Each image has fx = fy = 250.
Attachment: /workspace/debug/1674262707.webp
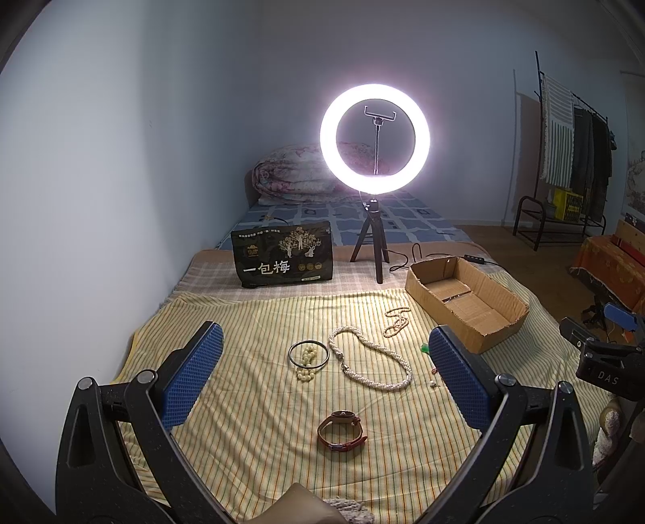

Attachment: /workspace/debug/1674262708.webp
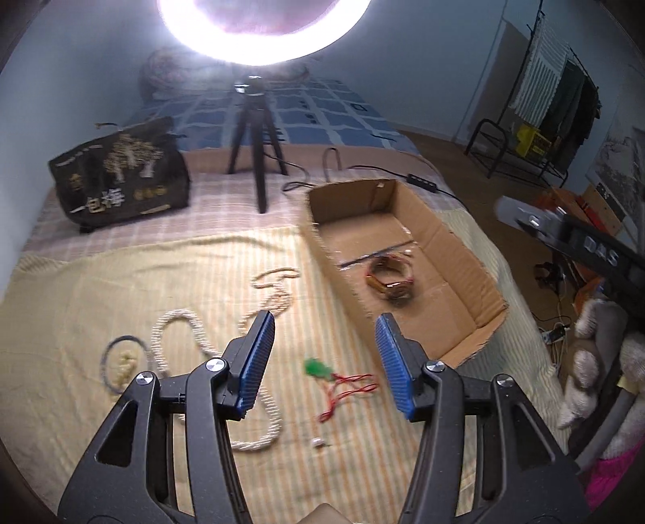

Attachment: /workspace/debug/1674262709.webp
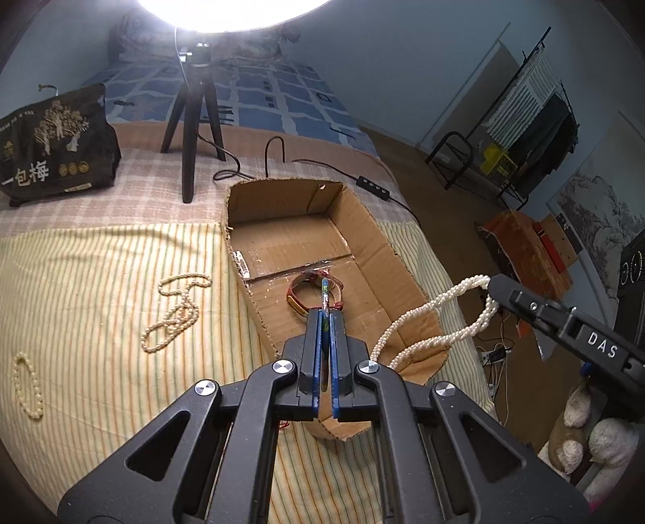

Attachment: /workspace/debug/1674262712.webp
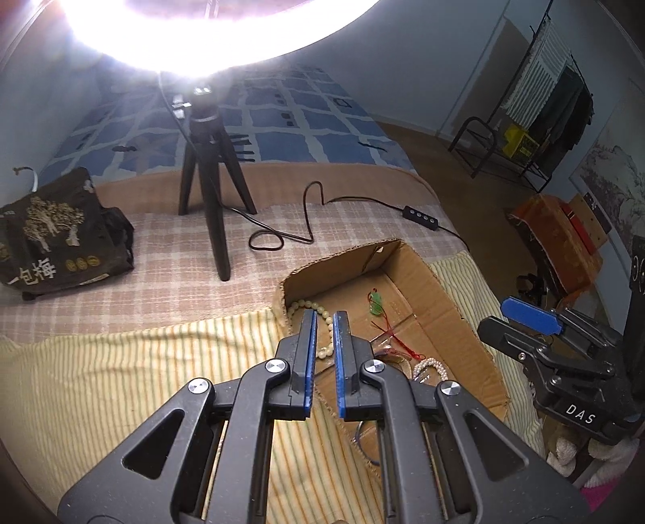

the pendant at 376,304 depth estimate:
29 centimetres
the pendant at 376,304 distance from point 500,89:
238 centimetres
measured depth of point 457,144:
178 centimetres
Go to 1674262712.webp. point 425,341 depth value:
28 centimetres
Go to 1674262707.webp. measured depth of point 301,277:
61 centimetres
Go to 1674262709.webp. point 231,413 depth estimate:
6 centimetres
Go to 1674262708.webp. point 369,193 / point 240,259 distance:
21 centimetres
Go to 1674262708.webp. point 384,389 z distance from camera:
23 centimetres
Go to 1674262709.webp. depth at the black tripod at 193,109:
23 centimetres
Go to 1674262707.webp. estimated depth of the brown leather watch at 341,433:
27 centimetres
